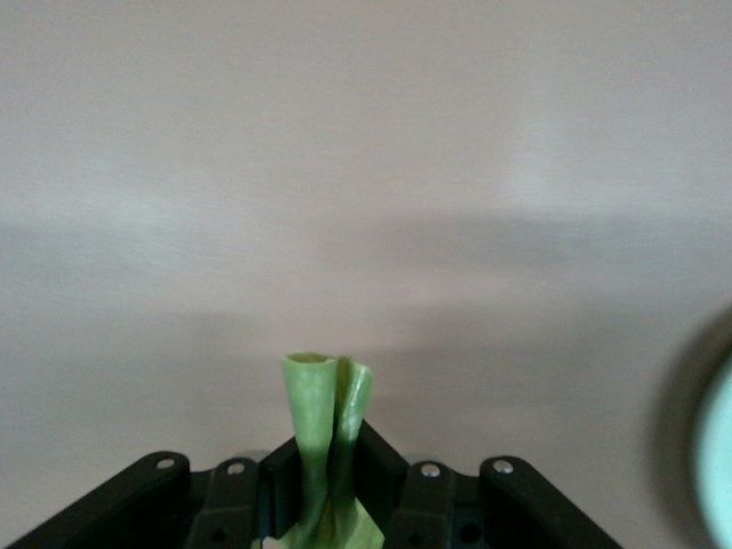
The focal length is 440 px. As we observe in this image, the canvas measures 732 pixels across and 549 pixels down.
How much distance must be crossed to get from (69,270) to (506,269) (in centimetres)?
24.2

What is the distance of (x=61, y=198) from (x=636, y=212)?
317 millimetres

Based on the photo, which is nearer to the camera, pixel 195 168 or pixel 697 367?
pixel 195 168

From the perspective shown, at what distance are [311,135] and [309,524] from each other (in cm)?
18.7

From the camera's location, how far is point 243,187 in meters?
0.239

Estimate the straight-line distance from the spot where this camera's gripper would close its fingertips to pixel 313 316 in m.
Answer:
0.096

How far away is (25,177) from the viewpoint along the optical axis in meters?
0.234

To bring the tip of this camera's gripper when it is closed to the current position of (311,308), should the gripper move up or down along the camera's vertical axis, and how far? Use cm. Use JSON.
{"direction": "up", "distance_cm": 4.6}

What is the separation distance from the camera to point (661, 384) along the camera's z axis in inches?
10.29

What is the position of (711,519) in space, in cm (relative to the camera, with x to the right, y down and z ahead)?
(20.8, 14.6, 26.9)

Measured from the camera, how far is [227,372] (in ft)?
0.821

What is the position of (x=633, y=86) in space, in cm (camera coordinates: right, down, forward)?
(14.5, -10.6, 24.2)

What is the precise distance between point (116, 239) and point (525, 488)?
234mm

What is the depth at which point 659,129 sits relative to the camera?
0.804ft

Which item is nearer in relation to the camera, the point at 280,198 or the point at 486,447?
the point at 280,198

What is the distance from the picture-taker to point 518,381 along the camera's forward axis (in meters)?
0.257

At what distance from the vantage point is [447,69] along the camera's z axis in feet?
0.777

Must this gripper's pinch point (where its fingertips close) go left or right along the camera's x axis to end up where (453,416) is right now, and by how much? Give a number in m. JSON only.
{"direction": "right", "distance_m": 0.059}

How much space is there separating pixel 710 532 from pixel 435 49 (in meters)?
0.331

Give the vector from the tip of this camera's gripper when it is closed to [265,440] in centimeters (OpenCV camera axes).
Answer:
(-5.0, 3.1, 9.1)

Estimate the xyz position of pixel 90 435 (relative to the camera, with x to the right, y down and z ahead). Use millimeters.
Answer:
(-159, 89, 250)

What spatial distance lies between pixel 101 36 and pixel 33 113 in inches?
2.13

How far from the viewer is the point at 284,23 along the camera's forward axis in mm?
231

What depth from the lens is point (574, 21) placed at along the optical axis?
23.7cm

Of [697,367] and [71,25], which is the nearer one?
[71,25]
